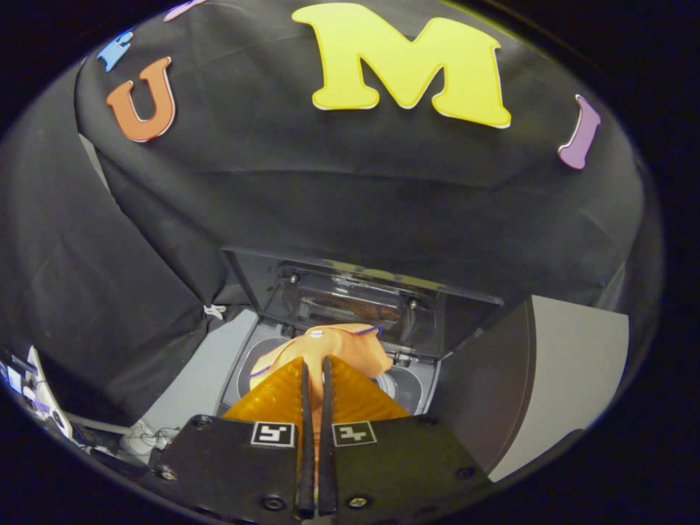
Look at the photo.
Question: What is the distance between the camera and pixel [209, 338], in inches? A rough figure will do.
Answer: 48 in

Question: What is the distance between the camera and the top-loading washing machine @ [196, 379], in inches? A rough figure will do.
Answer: 39 in

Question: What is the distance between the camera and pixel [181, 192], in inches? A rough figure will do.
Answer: 23 in

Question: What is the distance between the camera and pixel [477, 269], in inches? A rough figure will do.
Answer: 27 in

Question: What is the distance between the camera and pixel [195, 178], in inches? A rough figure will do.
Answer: 21 in

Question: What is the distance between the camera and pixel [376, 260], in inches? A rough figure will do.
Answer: 30 in

